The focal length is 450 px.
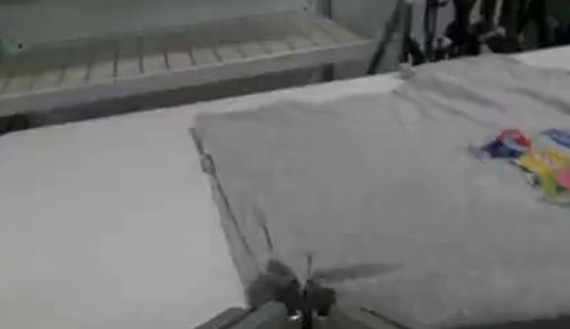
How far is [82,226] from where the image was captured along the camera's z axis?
392 mm

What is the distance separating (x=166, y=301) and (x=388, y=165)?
0.834 feet

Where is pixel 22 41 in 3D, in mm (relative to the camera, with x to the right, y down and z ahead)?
(-695, -324, 1178)

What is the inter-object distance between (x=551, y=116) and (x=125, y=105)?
1.097m

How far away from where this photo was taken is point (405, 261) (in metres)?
0.328

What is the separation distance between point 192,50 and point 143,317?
89.6 cm

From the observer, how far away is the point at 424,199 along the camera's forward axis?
1.309 feet

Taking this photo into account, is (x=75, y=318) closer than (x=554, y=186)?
Yes

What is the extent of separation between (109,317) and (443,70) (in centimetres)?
56.5

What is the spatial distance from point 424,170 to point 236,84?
993 mm

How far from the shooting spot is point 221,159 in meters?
0.478

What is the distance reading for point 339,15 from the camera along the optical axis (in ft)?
4.630

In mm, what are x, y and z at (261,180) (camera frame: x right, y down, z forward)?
(-24, 16, 442)

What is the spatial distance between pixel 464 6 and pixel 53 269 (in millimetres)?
1090

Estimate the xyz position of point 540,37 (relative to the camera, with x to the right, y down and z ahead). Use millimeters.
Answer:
(810, -401, 1449)

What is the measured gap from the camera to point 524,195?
0.397 m

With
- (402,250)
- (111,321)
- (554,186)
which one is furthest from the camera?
(554,186)

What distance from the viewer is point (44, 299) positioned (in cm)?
31.6

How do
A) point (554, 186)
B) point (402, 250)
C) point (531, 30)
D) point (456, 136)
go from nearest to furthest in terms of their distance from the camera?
point (402, 250)
point (554, 186)
point (456, 136)
point (531, 30)

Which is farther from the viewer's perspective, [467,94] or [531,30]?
[531,30]

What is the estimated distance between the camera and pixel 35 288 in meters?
0.326

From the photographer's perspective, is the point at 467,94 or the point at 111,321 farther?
the point at 467,94

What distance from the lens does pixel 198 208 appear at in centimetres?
40.9
